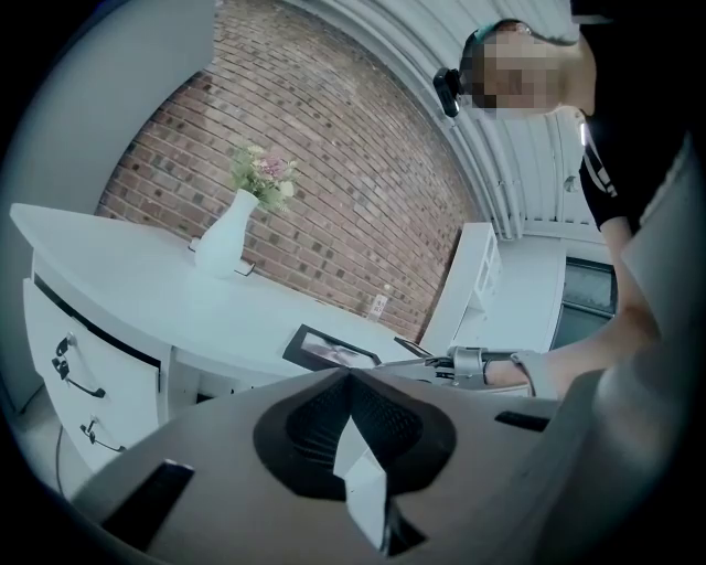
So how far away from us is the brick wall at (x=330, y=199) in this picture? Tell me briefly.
About 77.5 cm.

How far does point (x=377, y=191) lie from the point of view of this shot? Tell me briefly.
Depth: 91.3 cm.

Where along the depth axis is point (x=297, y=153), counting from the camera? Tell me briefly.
Somewhere near 64.4 cm.

